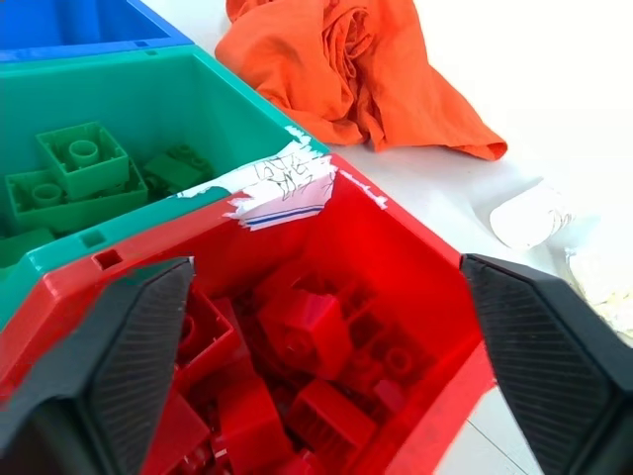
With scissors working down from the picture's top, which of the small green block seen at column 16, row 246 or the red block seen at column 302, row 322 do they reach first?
The small green block
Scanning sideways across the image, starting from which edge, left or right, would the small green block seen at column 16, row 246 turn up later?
Right
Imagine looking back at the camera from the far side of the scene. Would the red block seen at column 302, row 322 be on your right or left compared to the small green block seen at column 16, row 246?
Left
